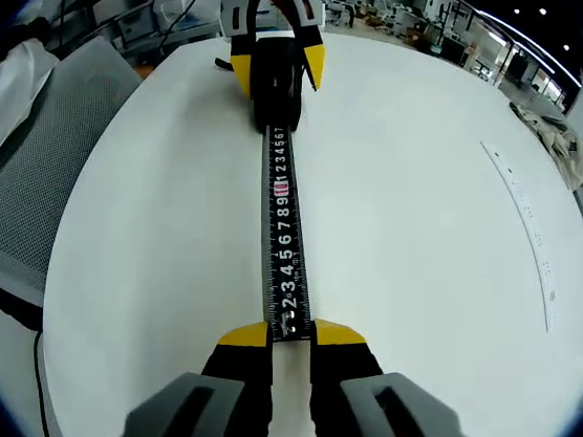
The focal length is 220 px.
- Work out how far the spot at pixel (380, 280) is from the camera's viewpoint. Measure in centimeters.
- 14.1 centimeters
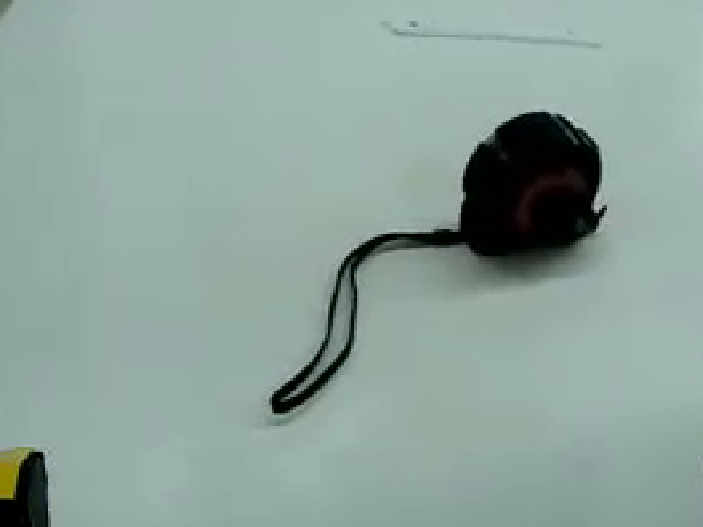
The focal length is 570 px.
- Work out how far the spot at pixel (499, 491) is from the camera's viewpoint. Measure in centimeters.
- 24.4 centimeters
